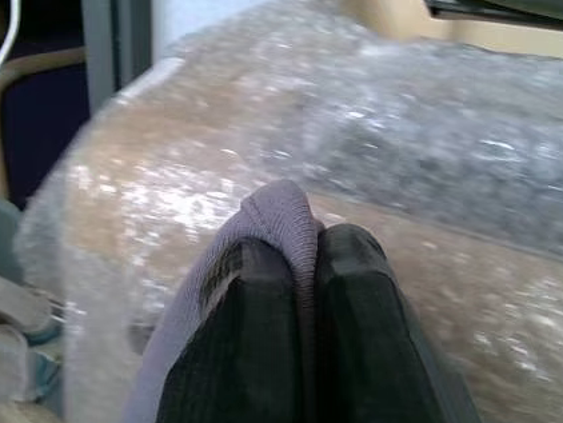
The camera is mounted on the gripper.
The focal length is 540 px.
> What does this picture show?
A gripper pinches a piece of greyish-purple ribbed cloth above a surface covered in bubble wrap.
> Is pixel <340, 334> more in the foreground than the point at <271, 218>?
yes
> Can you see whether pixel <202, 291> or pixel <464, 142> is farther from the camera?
pixel <464, 142>
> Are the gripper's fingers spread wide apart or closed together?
They are closed together, pinching the fabric.
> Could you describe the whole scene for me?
Two dark gripper fingers reach in from the bottom, with a greyish-purple ribbed fabric held between them. Behind them is a surface covered in clear bubble wrap, with tan material showing through in places. Some blurry pale objects sit at the left edge, and a dark object is partly visible at the top right.
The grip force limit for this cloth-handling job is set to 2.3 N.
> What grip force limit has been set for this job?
2.3 N
